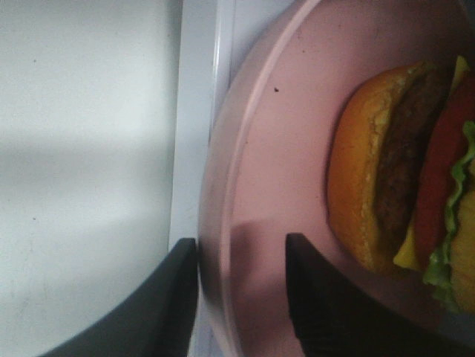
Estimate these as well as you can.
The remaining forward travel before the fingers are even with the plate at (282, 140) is 5.6 cm.
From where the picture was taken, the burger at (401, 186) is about 16.1 cm away.
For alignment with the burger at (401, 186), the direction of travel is right.
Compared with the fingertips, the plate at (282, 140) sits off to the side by 2.1 cm right.
